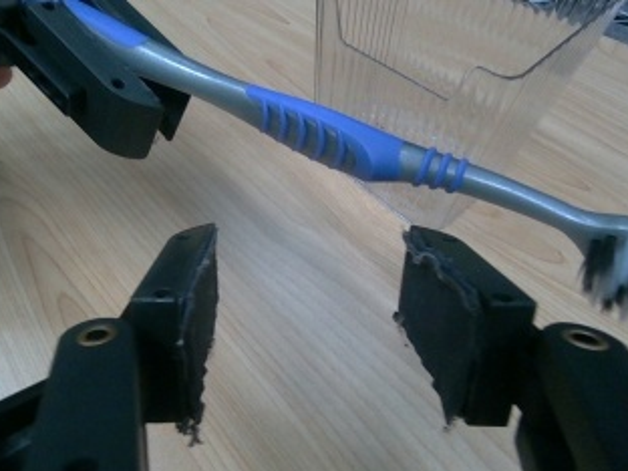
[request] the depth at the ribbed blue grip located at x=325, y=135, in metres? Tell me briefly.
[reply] Looking through the camera, the ribbed blue grip located at x=325, y=135 is about 0.092 metres away.
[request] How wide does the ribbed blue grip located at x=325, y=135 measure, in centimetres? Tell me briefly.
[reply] The ribbed blue grip located at x=325, y=135 has a width of 1.1 centimetres.
